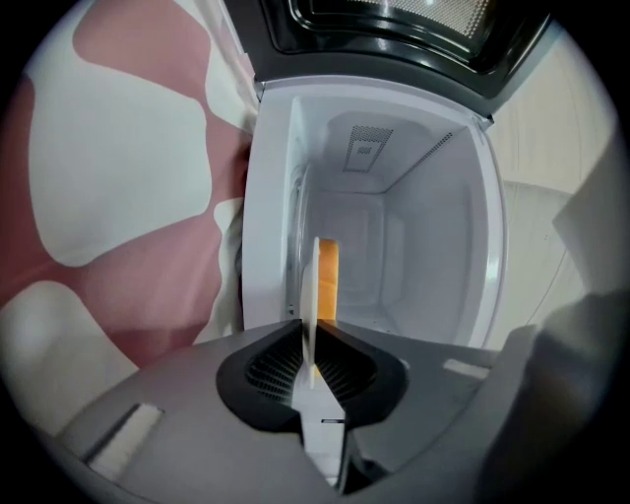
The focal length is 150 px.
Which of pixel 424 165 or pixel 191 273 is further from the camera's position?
pixel 424 165

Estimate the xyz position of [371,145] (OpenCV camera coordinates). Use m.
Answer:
(0.094, -0.163, 0.197)

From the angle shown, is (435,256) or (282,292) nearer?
(282,292)

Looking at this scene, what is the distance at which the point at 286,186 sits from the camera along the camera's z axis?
102mm

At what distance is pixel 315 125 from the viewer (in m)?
0.138

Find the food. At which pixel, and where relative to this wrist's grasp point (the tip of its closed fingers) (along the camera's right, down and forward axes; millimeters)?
(329,281), offset (7, -25, 17)

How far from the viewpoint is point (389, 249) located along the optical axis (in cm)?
31.3

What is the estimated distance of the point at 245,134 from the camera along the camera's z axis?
0.111m

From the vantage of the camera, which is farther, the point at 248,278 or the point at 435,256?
the point at 435,256

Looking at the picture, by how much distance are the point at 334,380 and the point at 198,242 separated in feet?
0.399

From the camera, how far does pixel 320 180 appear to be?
0.310 metres

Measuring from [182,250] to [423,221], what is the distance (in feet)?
0.890

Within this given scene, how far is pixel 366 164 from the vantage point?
257mm

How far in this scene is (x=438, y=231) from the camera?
15.5cm

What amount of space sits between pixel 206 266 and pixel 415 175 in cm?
29.6

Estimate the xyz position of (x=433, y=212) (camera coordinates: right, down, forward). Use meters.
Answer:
(0.165, -0.049, 0.164)

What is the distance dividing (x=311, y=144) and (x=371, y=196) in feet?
0.731

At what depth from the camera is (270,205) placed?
97mm
